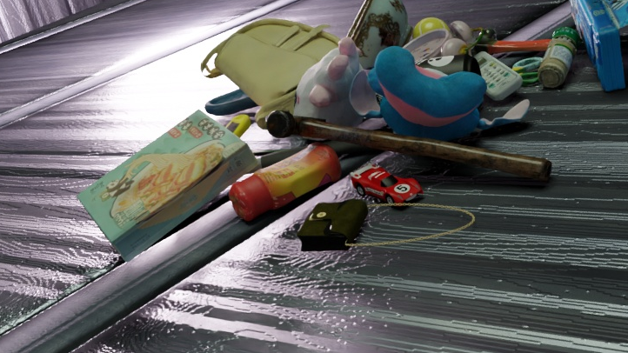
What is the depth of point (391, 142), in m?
0.913
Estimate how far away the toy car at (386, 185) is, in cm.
90.7
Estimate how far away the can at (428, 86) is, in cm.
110.5
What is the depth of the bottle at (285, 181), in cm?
95.9
